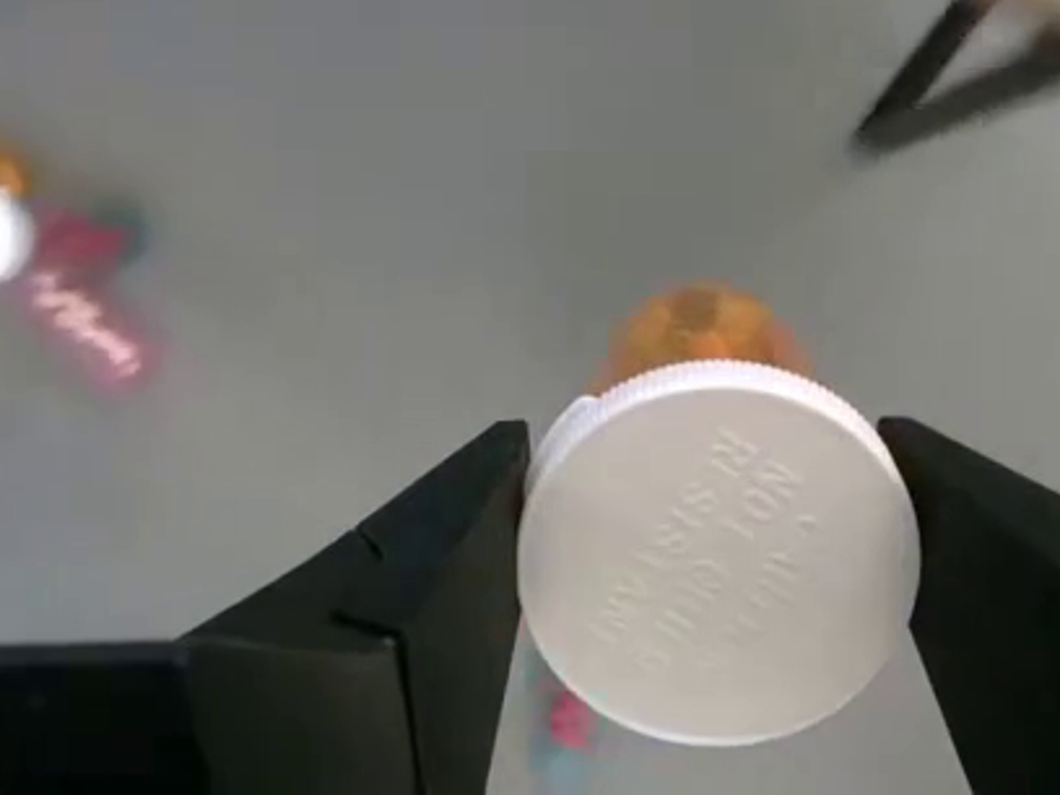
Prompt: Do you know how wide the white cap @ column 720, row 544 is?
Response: 4.1 cm

